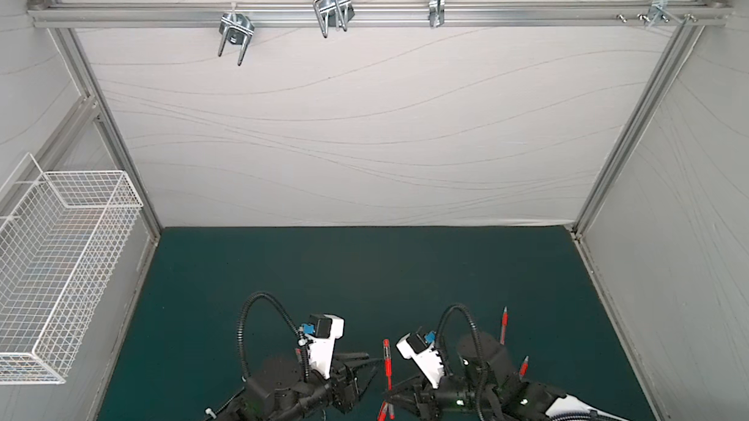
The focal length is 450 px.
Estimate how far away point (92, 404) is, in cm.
97.0
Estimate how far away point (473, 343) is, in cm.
60.5
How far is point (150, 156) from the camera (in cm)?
108.1
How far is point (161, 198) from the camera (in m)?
1.184
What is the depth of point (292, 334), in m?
0.662
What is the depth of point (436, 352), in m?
0.715
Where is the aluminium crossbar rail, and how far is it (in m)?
(40, 14), 0.787 m
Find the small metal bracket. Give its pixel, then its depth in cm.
(437, 17), 79.7 cm
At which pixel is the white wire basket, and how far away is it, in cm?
(21, 296), 70.0 cm
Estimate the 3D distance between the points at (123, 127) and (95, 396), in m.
0.606
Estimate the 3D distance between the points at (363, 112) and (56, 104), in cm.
61.1
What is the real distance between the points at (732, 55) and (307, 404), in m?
0.957
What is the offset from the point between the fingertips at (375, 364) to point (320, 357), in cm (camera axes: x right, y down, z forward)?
-8.6, -2.6, -7.5
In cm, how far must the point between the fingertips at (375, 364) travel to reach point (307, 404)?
14.5
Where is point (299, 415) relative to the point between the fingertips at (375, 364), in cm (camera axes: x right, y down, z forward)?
-11.5, 5.3, -9.9
